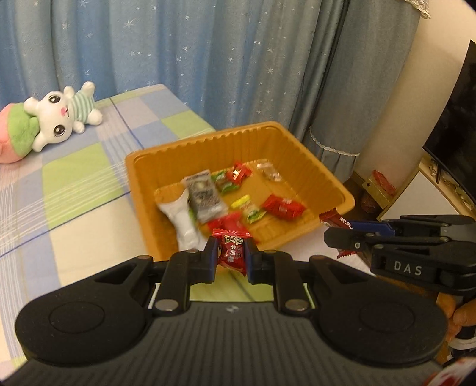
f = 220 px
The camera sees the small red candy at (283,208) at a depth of 31.1cm.
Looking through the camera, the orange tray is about 32.6cm away.
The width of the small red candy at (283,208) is 2.9cm.
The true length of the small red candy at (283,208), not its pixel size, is 5.8cm.
